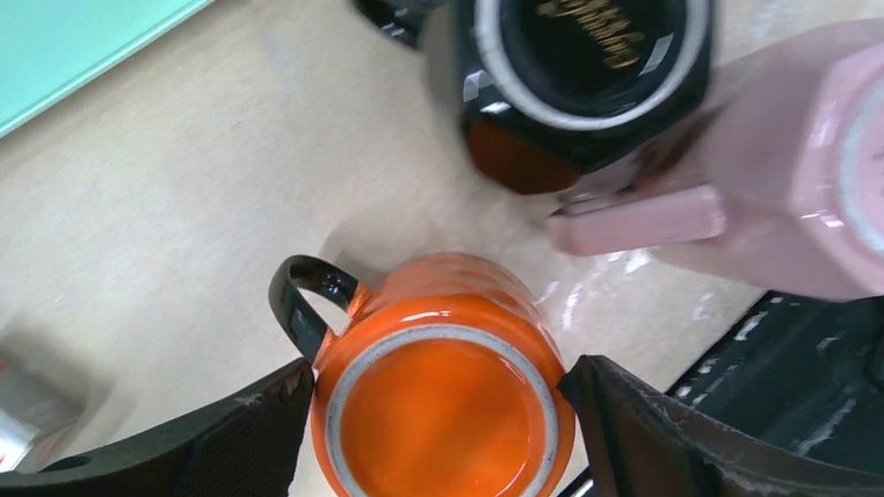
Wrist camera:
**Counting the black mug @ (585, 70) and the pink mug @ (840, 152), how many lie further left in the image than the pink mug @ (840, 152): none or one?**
One

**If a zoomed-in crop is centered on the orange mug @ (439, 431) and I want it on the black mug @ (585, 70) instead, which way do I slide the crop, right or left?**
Right

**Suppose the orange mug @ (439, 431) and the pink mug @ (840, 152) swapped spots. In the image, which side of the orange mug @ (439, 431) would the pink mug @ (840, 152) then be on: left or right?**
Left

